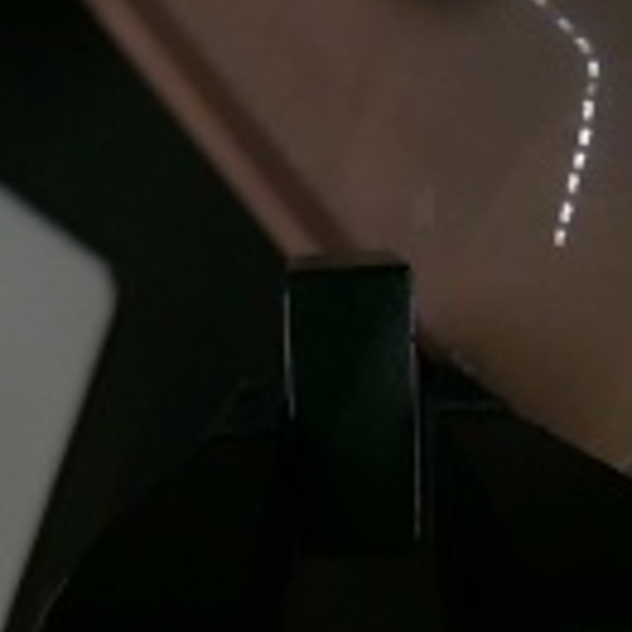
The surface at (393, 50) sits 0.195 m from the camera.
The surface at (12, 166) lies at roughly 0.214 m from the camera.
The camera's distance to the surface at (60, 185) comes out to 0.213 m.
